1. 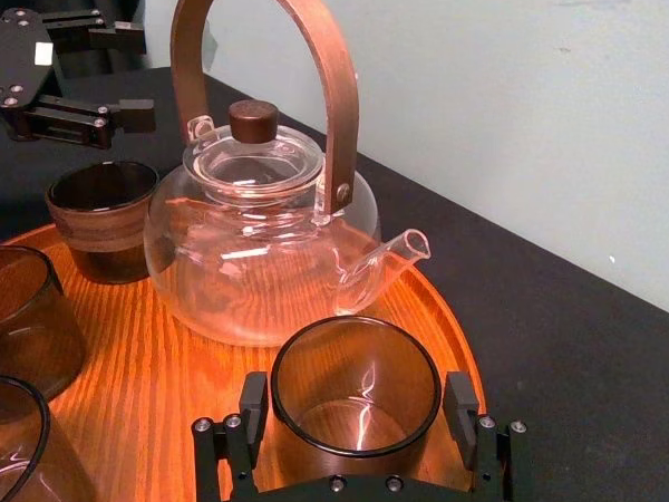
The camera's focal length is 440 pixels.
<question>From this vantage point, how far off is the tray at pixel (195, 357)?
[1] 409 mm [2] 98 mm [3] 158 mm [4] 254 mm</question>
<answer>4</answer>
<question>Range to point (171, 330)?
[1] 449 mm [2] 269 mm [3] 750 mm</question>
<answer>2</answer>
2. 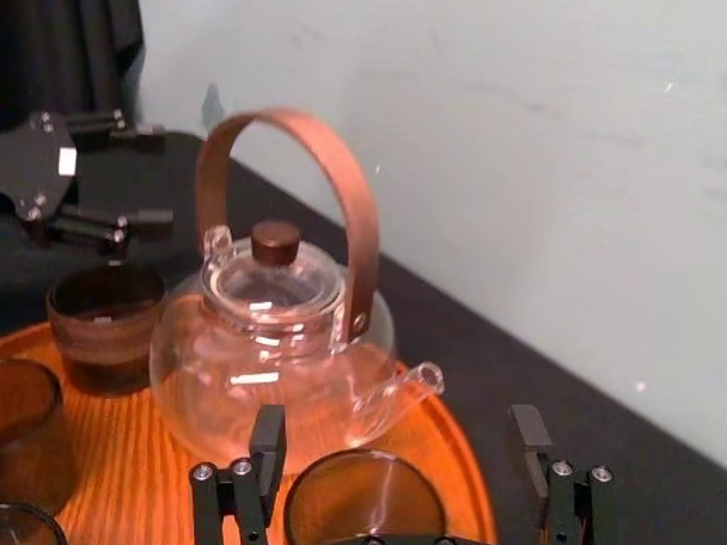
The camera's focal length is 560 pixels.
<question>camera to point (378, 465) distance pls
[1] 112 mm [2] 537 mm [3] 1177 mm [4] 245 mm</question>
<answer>4</answer>
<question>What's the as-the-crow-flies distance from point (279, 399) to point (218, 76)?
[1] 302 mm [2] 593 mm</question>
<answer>2</answer>
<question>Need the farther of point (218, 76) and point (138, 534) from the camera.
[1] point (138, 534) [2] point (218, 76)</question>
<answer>2</answer>
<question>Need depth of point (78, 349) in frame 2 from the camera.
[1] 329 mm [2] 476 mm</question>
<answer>1</answer>
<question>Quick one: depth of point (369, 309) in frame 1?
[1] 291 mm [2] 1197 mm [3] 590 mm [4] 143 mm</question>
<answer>1</answer>
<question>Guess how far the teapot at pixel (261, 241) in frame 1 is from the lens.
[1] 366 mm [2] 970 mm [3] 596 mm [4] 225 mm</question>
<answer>4</answer>
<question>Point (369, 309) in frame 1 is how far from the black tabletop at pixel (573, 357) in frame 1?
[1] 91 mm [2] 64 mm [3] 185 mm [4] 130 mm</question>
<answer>4</answer>
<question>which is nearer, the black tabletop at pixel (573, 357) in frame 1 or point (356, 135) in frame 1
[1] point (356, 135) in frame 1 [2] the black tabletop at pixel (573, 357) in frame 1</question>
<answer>1</answer>
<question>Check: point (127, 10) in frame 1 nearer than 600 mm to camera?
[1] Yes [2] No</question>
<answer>2</answer>
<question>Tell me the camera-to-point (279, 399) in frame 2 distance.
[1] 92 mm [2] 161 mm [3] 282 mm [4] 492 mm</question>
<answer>3</answer>
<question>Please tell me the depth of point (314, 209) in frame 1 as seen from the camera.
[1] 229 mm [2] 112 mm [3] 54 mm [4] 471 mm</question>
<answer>1</answer>
